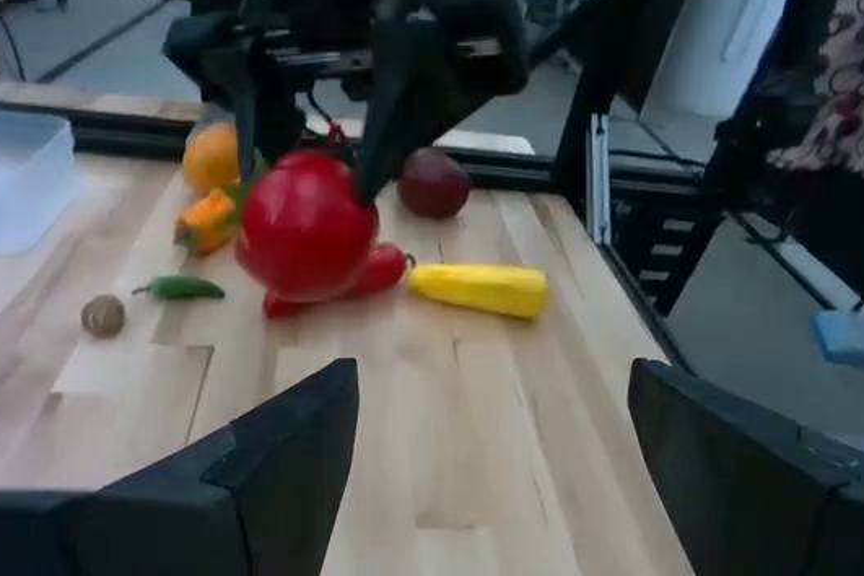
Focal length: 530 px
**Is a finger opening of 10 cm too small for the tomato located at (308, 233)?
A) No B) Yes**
A)

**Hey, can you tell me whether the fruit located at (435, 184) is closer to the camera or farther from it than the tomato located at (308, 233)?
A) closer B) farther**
B)

